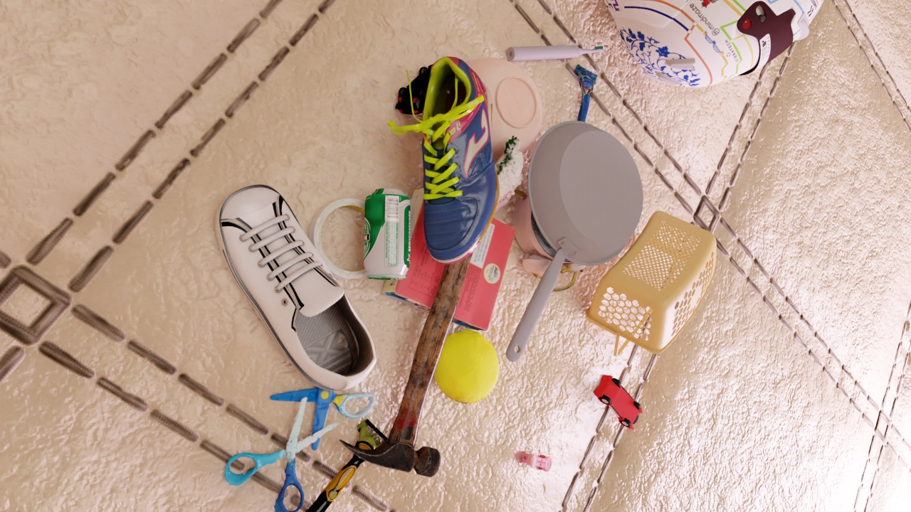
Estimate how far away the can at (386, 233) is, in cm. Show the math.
Edge pixels: (387, 188), (386, 279)
Actual size parallel to the image plane: about 10.4 cm
Size in pixels = sqrt((387 - 386)^2 + (279 - 188)^2) = 91 px
Focal length: about 650 px
Depth = focal length * actual size / size in pixels = 650 * 10.4 / 91 = 74.3 cm
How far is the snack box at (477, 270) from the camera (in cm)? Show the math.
Edge pixels: (385, 281), (491, 316)
Actual size parallel to the image plane: about 14.1 cm
Size in pixels = sqrt((491 - 385)^2 + (316 - 281)^2) = 112 px
Depth = focal length * actual size / size in pixels = 650 * 14.1 / 112 = 81.8 cm
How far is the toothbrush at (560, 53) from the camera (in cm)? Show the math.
Edge pixels: (505, 54), (602, 50)
Actual size parallel to the image plane: about 14.3 cm
Size in pixels = sqrt((602 - 505)^2 + (54 - 50)^2) = 97 px
Depth = focal length * actual size / size in pixels = 650 * 14.3 / 97 = 95.8 cm
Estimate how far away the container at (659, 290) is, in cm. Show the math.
Edge pixels: (711, 233), (615, 353)
Actual size parallel to the image plane: about 22.7 cm
Size in pixels = sqrt((711 - 615)^2 + (353 - 233)^2) = 154 px
Depth = focal length * actual size / size in pixels = 650 * 22.7 / 154 = 95.8 cm
